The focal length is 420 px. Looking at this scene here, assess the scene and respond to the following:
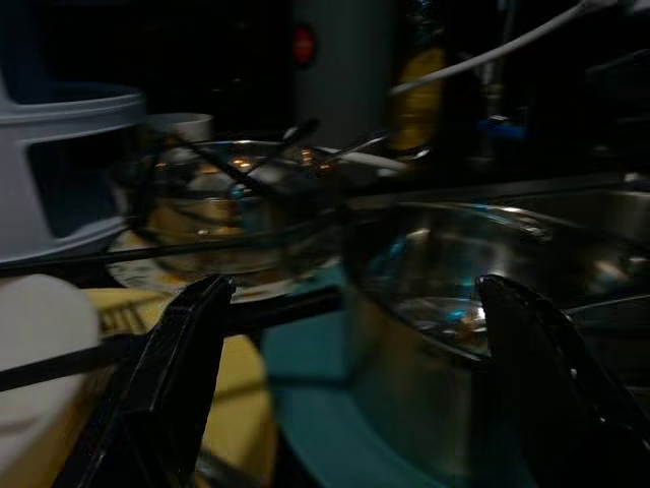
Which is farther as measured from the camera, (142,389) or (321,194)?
(321,194)

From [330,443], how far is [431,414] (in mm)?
45

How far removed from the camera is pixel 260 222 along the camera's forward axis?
0.270 meters

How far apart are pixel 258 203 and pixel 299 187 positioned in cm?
5.6

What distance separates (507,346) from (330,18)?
43.3cm

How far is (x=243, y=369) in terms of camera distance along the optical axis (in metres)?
0.198

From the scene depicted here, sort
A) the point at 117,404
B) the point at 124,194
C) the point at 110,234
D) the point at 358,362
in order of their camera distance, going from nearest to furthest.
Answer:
1. the point at 117,404
2. the point at 358,362
3. the point at 124,194
4. the point at 110,234

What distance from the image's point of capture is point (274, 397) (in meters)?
0.187

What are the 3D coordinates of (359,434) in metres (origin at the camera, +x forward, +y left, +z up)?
(0.173, -0.011, -0.086)

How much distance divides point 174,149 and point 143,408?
31.5 cm

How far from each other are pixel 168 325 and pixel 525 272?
0.209 m

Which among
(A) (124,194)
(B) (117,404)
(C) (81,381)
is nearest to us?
(B) (117,404)

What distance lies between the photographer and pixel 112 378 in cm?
7.2

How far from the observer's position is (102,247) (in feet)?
1.126

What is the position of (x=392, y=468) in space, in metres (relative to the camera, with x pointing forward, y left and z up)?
(0.160, -0.024, -0.093)

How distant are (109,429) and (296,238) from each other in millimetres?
230

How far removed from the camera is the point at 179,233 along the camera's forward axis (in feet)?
0.875

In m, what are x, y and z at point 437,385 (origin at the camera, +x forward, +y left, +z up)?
(0.145, -0.038, -0.054)

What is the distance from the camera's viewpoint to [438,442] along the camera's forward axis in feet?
0.502

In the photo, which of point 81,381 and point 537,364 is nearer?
point 537,364

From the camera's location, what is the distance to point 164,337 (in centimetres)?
7.6

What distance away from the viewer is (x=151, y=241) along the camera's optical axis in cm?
27.2
